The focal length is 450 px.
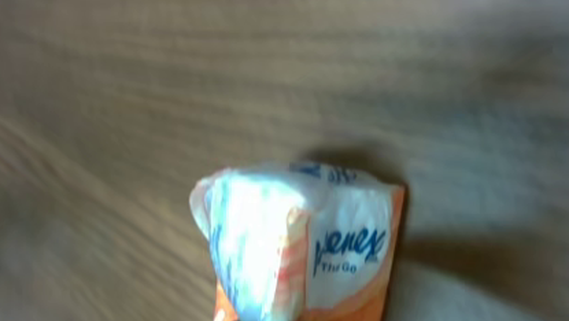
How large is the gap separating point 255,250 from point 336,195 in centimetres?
2.3

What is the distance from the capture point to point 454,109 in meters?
0.108

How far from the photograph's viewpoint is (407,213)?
0.377ft

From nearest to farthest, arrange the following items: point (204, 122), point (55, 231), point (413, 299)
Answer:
point (413, 299) → point (204, 122) → point (55, 231)

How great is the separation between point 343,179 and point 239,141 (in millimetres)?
47

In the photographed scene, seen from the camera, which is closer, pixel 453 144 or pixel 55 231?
pixel 453 144

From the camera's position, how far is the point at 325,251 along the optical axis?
9.2cm

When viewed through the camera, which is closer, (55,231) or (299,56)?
(299,56)

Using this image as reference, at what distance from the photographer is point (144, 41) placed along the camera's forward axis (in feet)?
0.518

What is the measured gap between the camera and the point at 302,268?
0.083 m

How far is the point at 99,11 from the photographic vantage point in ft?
0.553

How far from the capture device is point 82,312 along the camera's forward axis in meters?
0.183

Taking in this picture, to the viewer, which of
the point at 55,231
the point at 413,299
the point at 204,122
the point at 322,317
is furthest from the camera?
the point at 55,231

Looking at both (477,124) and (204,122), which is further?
(204,122)

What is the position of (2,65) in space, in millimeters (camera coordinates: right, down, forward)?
(-128, -43, 202)

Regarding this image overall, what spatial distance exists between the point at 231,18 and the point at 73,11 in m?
0.077

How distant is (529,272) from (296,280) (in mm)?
58

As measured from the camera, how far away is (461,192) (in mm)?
108

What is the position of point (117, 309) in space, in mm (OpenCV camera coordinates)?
(-66, 59, 172)

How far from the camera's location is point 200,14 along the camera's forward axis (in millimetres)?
145

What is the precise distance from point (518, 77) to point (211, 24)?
90 millimetres

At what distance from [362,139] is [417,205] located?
2.2cm

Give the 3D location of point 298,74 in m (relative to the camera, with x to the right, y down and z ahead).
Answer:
(0.004, -0.024, 0.129)
